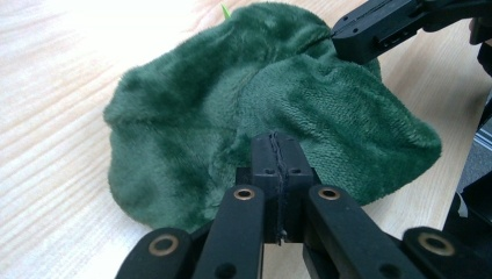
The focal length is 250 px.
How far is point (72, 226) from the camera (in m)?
0.142
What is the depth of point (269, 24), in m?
0.158
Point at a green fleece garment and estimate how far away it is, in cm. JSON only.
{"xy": [255, 78], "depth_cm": 14.2}
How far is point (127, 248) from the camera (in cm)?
14.1
